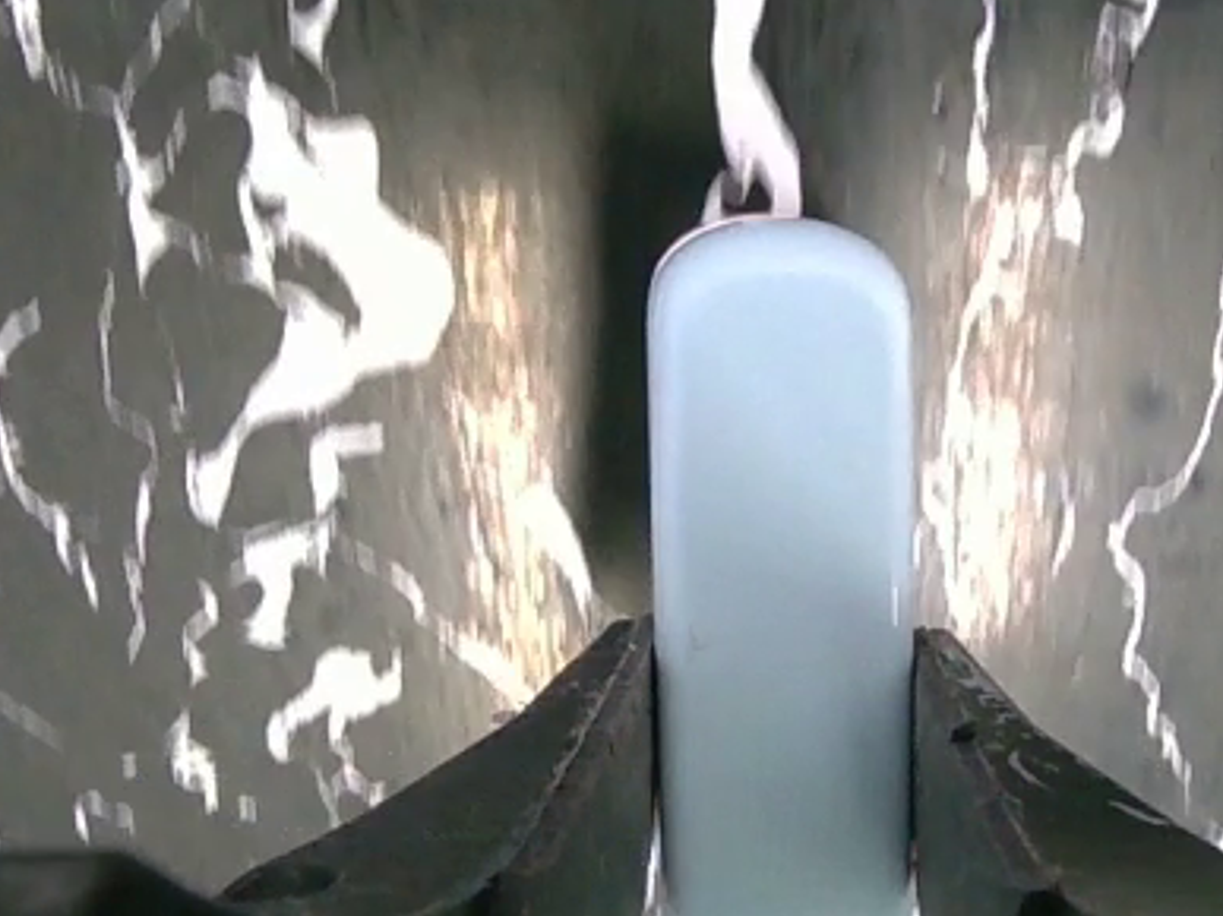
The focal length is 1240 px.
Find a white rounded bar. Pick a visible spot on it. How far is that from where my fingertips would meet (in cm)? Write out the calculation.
Where the fingertips would meet: pixel (781, 645), depth ≈ 14.9 cm
White rounded bar: pixel (782, 317), depth ≈ 12.3 cm
Ahead = object depth - fingertip depth = 12.3 - 14.9 = -2.6 cm
Right of the fingertips ≈ 0.0 cm
Down from the fingertips ≈ -3.6 cm
Distance = √(ahead² + right² + down²) = √((-2.6)² + 0.0² + (-3.6)²) = 4.4 cm
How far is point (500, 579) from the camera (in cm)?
17.4
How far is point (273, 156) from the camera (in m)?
0.153
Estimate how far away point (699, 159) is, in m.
0.157
